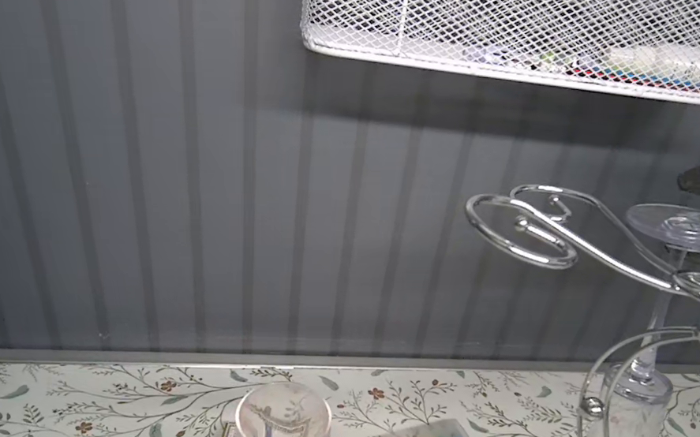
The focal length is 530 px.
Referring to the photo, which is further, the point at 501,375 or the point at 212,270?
the point at 501,375

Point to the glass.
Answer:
(638,435)

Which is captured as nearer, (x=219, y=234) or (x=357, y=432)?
(x=357, y=432)

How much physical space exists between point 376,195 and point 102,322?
1.170ft

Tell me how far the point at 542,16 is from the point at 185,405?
48.0cm

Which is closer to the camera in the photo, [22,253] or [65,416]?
[65,416]

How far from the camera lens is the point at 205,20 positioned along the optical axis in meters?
0.513

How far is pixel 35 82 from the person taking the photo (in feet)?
1.699

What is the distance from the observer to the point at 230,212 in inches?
23.24

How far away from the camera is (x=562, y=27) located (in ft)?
1.443

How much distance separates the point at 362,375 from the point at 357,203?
0.195 m

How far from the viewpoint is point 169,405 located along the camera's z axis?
1.817 feet

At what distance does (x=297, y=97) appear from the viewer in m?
0.549

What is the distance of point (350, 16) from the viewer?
40.2cm

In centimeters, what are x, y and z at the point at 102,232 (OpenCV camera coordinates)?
(-26.8, 1.8, 58.5)

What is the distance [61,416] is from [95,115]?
11.18 inches

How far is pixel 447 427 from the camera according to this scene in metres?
0.552

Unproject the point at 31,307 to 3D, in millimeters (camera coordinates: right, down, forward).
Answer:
(-370, 100, 614)
